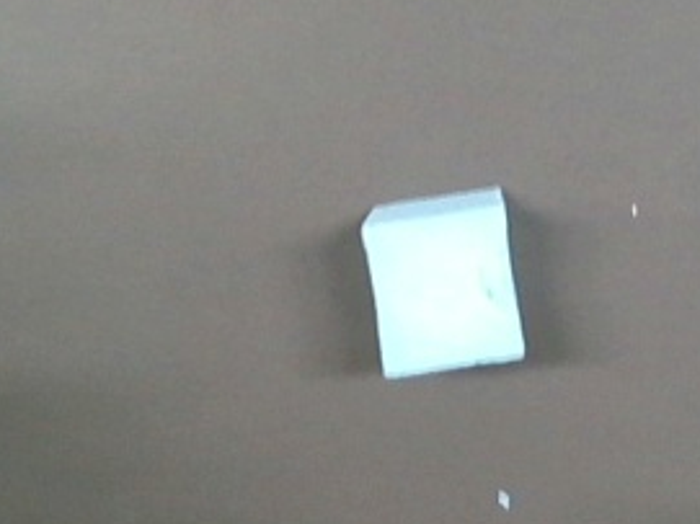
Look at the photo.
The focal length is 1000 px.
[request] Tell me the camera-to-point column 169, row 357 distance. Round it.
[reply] I'd say 18 inches.
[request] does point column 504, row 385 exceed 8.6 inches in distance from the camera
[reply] Yes.
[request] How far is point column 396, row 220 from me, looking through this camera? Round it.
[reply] The depth is 17 inches.
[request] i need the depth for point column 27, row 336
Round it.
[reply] It's about 18 inches away.
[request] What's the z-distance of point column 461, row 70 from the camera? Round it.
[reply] Roughly 17 inches from the viewpoint.
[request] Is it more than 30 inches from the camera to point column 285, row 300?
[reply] No.
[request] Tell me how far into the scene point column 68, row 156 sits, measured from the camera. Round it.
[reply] I'd estimate 18 inches.
